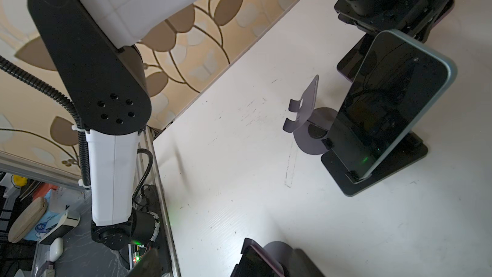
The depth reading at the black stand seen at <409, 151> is 271 mm.
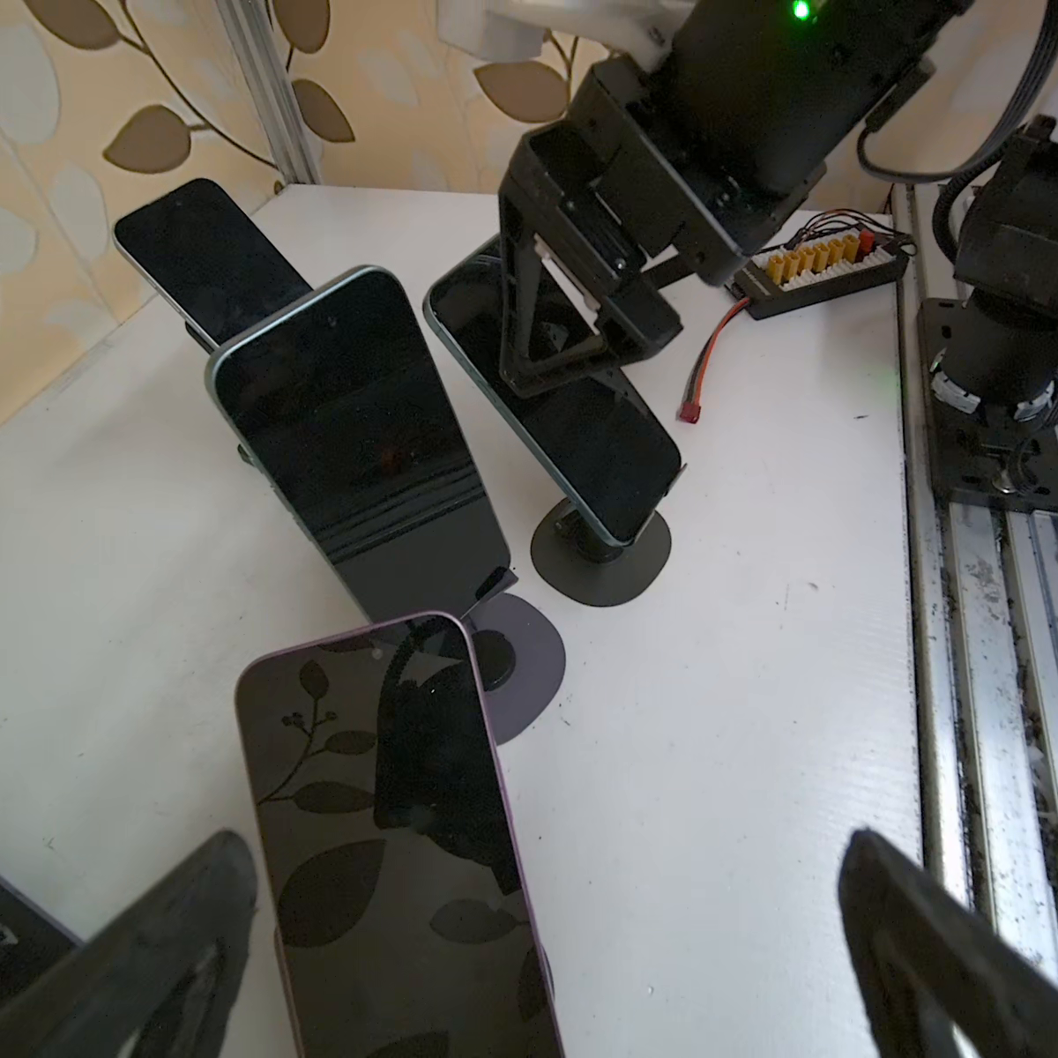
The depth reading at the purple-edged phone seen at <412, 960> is 163 mm.
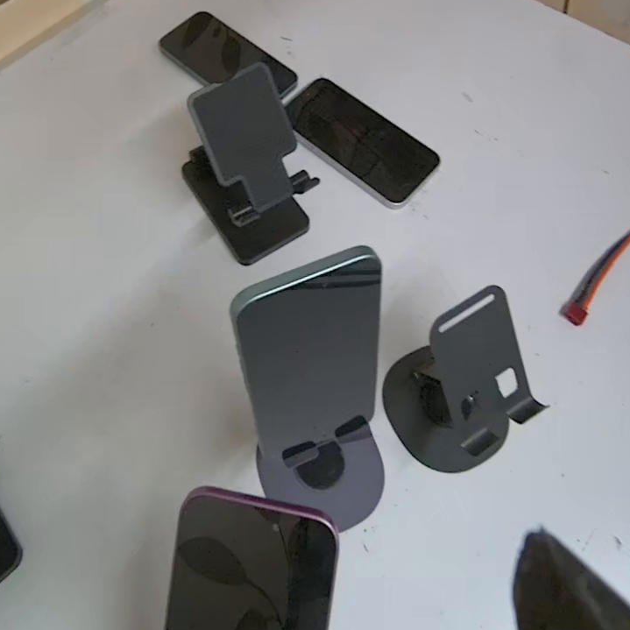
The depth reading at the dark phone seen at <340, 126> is 547 mm.
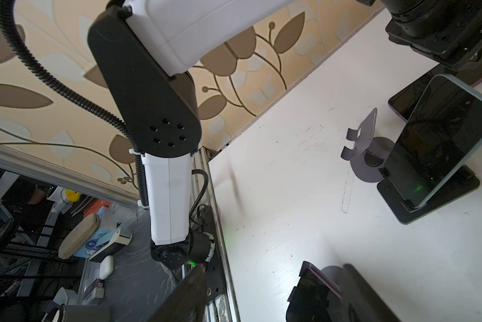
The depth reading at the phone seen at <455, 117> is 202 mm.
